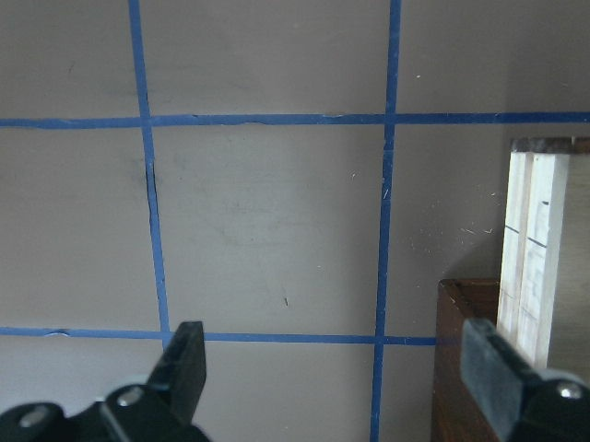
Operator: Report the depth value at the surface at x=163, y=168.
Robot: ~43.5 cm.
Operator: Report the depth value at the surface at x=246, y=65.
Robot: ~40.6 cm.
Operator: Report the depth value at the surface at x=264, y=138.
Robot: ~42.2 cm.
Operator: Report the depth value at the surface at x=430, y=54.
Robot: ~39.6 cm.
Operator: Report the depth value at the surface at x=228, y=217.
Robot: ~44.4 cm.
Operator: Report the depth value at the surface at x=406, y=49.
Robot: ~39.6 cm.
